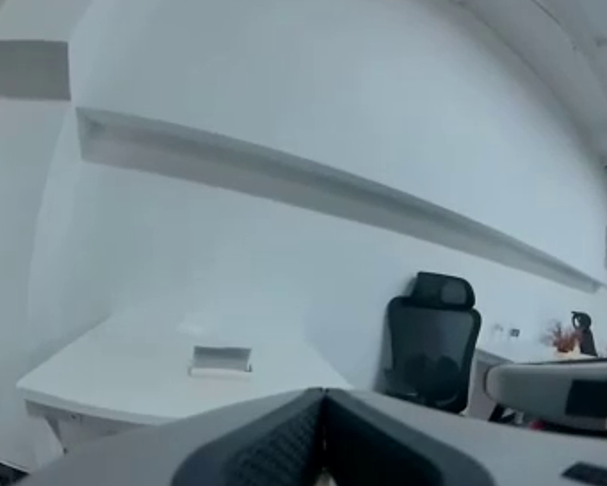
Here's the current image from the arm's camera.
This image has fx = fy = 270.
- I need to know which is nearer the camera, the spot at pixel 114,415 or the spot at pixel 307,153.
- The spot at pixel 114,415, by the look of it.
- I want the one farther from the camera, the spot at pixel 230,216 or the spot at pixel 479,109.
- It would be the spot at pixel 479,109.
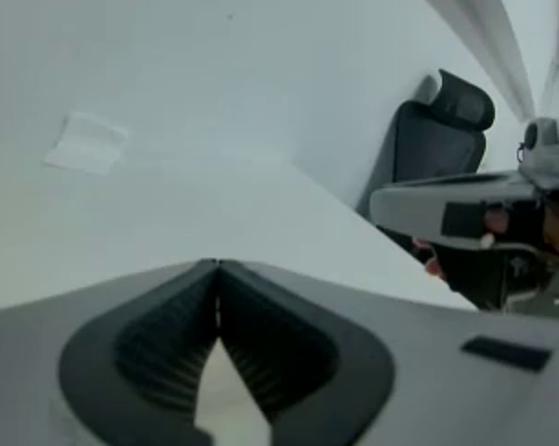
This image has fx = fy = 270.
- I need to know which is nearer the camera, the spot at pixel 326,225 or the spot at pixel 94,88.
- The spot at pixel 94,88, by the look of it.
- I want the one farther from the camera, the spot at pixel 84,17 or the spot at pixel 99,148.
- It would be the spot at pixel 99,148.
